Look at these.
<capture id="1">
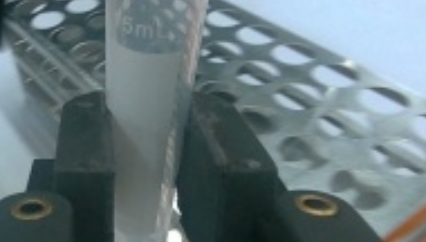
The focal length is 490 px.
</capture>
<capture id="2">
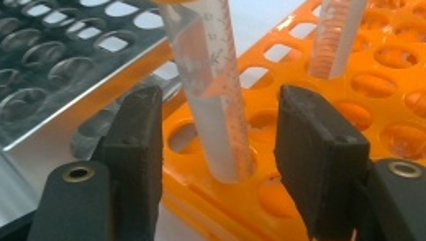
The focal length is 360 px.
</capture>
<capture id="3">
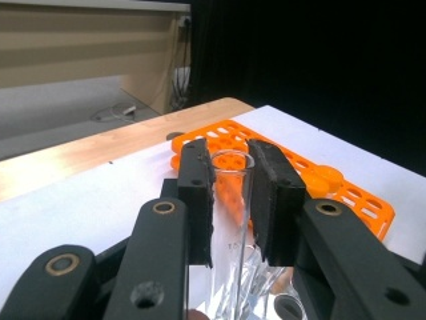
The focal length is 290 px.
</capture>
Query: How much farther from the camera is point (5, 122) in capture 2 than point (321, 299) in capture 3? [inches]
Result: 2.1 in
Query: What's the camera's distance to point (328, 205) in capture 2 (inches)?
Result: 3.1 in
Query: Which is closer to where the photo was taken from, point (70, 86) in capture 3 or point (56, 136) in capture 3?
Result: Point (56, 136) in capture 3
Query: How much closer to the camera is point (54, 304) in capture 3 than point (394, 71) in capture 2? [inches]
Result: 4.2 in
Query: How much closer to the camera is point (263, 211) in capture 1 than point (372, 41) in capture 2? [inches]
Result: 3.8 in
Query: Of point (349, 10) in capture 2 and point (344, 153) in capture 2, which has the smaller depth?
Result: Point (344, 153) in capture 2
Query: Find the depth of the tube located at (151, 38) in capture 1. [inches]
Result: 2.8 in
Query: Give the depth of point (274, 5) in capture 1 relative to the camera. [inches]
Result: 16.9 in
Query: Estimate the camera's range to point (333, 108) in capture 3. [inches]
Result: 46.0 in
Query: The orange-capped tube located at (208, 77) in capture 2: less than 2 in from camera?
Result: No
